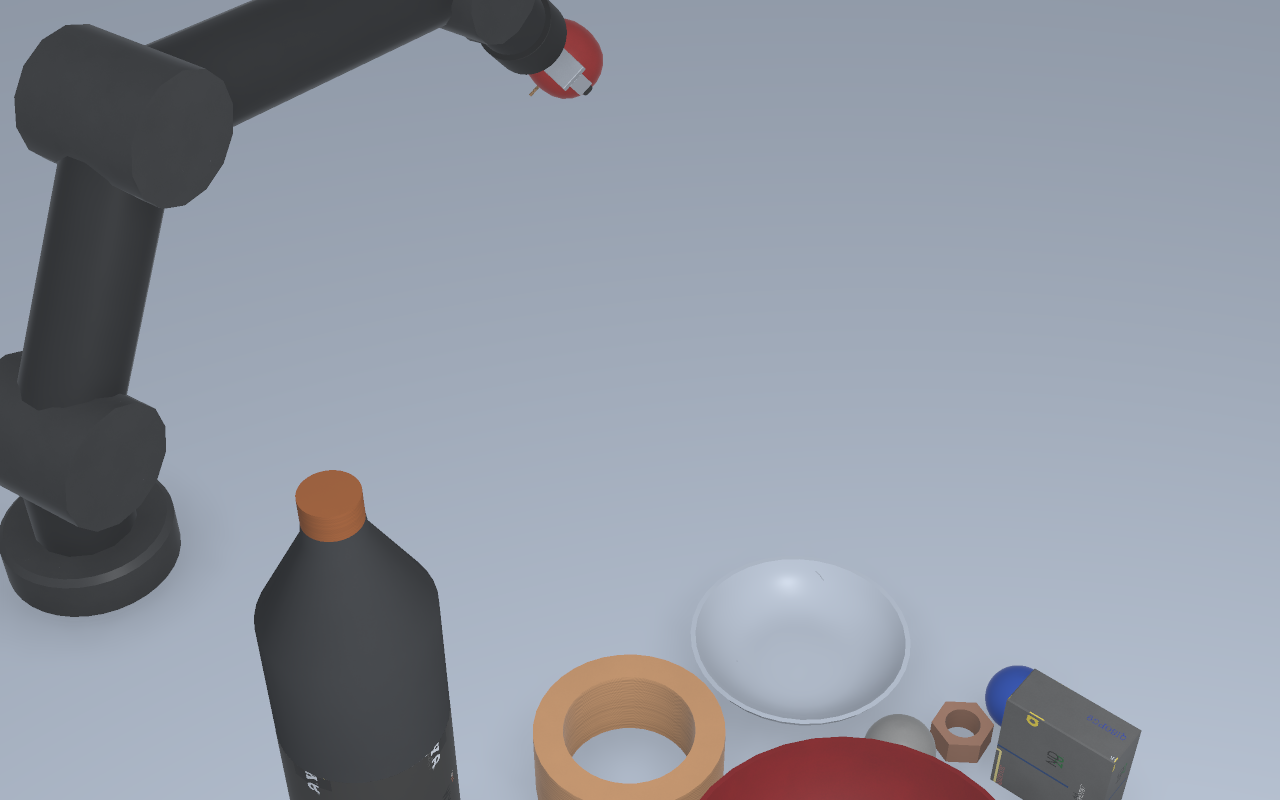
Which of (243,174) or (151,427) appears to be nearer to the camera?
(151,427)

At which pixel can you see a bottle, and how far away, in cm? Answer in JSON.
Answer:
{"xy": [355, 658], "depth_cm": 86.3}

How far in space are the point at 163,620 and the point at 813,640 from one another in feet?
1.356

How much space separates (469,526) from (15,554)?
29.0 centimetres

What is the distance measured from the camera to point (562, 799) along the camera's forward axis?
105.2cm

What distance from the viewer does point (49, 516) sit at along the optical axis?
1169 mm

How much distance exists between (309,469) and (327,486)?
0.461m

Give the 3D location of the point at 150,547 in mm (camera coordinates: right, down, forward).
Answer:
(-312, 94, 1198)

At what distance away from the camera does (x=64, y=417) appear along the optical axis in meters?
1.123

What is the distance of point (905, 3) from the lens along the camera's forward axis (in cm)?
176.3

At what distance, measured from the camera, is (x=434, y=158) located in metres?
1.576

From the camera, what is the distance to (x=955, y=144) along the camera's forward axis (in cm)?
159.2

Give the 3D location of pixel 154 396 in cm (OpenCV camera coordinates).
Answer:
(-35.0, -0.3, 135.5)

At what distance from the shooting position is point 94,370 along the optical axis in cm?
112.5

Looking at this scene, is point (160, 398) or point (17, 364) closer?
point (17, 364)

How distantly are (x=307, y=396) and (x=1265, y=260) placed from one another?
2.454 ft

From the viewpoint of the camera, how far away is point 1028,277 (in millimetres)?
1458

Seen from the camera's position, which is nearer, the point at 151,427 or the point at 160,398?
the point at 151,427
